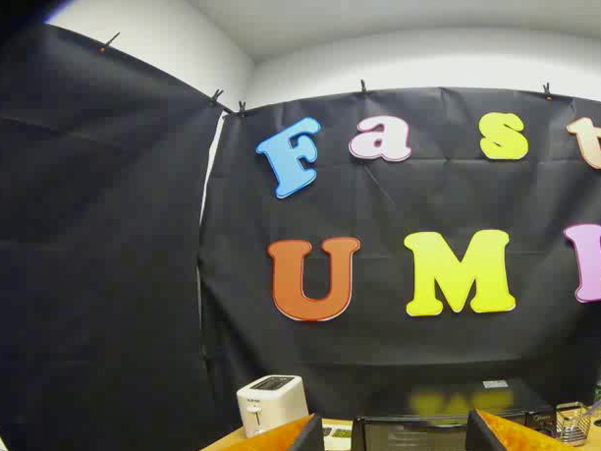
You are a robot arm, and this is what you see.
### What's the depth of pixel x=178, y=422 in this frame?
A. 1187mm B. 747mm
B

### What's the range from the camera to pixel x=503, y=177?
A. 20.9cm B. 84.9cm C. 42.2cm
B

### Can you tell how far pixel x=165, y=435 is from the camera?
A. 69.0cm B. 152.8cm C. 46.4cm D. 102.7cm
A

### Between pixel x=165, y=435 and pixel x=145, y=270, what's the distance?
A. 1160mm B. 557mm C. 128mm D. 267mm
B

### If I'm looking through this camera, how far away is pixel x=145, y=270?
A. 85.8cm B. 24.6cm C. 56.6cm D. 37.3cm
A

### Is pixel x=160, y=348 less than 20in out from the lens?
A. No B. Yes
A

